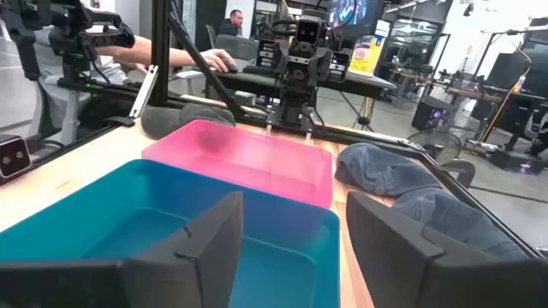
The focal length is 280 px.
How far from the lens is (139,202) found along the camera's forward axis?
1.158 feet

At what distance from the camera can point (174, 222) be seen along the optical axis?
347mm

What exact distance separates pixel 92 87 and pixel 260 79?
0.559 metres

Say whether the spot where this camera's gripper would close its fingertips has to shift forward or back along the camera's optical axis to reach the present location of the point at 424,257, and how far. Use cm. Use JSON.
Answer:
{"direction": "back", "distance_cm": 4.8}

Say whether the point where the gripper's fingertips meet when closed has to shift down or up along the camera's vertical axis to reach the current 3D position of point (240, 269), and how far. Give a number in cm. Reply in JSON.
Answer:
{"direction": "down", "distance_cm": 10.6}

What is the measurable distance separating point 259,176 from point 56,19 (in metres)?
0.610

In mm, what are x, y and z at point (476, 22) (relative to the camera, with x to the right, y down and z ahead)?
(3105, -2006, 4141)

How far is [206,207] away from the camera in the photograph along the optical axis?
344 millimetres

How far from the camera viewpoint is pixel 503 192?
2739mm

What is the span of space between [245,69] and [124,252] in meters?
0.969

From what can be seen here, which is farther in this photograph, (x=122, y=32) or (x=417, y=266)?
(x=122, y=32)

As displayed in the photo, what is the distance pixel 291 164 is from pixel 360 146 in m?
0.157

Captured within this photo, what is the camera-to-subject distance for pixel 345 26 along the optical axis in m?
1.139

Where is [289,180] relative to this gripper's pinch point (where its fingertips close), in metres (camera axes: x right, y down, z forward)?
(0.023, 0.028, 0.390)

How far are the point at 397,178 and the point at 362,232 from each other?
1.569 ft

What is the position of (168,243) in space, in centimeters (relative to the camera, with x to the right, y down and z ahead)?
(-2.4, 2.0, 6.3)

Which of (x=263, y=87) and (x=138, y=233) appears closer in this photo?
(x=138, y=233)

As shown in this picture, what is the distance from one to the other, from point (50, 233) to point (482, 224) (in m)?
0.496

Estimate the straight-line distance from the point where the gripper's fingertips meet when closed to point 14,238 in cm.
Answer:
24.5

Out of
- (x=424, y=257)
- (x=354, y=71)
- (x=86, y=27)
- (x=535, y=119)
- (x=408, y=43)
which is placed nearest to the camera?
(x=424, y=257)

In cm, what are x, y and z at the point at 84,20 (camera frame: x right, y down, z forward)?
(-47.7, -34.3, 69.9)

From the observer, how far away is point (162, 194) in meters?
0.354

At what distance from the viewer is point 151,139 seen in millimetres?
564

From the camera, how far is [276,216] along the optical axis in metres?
0.330

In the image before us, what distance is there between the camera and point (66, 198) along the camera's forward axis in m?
0.253

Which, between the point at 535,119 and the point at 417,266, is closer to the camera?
the point at 417,266

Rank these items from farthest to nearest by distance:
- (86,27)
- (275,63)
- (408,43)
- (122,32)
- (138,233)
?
1. (408,43)
2. (122,32)
3. (86,27)
4. (275,63)
5. (138,233)
